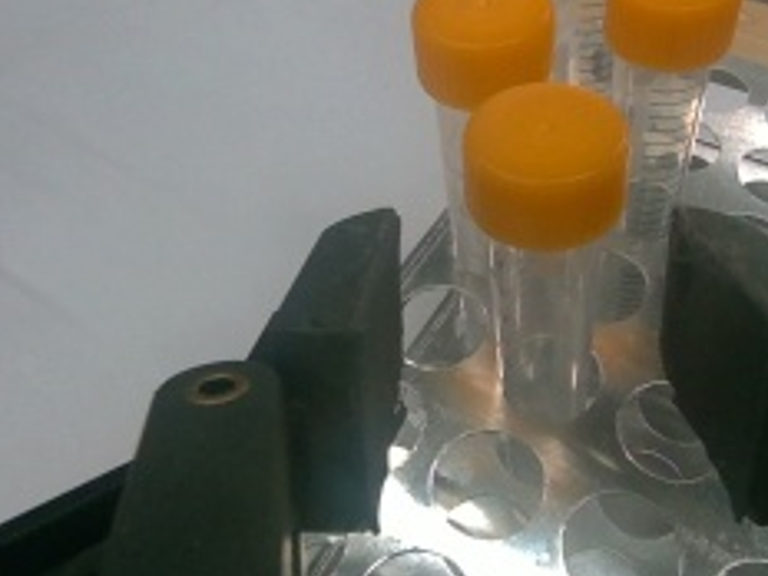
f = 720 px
The span of the orange cap @ 544,134 from edge to edge is 2 cm.
